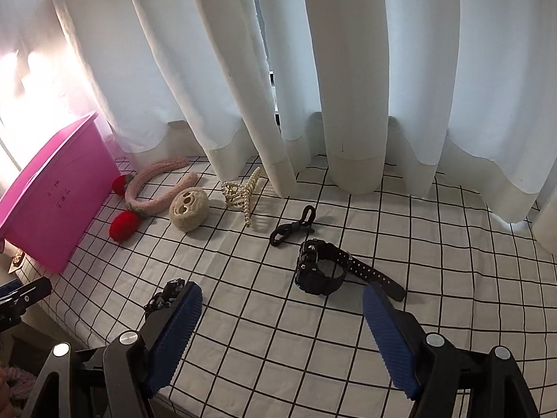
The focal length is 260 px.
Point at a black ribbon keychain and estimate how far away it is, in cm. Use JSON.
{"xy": [303, 224], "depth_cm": 35.4}
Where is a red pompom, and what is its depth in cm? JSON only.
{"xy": [125, 224], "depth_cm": 39.6}
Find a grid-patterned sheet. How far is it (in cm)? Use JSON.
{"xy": [282, 369], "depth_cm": 25.0}
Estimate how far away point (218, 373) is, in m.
0.256
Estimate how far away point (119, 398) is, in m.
0.045
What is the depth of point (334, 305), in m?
0.286
